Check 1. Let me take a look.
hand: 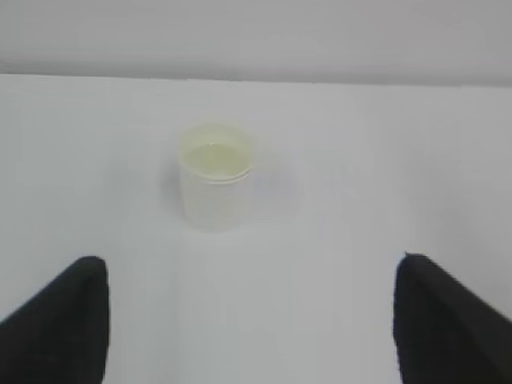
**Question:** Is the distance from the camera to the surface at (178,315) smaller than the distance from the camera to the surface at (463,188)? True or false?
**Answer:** true

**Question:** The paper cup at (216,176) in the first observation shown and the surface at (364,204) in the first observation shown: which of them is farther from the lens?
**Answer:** the surface at (364,204) in the first observation shown

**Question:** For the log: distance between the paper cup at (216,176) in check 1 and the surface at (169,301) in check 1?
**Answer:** 111 millimetres

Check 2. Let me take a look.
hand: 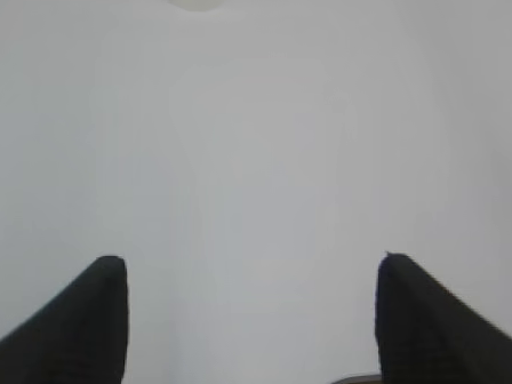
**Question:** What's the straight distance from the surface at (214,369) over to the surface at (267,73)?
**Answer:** 250 millimetres

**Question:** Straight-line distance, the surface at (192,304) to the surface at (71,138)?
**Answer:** 160 millimetres

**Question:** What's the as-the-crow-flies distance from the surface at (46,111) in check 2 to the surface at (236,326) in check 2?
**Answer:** 220 millimetres

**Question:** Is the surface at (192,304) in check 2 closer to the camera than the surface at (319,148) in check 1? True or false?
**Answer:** true

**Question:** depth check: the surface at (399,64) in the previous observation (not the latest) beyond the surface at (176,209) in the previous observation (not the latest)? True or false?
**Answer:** true

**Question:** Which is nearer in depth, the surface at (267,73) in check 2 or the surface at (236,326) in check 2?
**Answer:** the surface at (236,326) in check 2

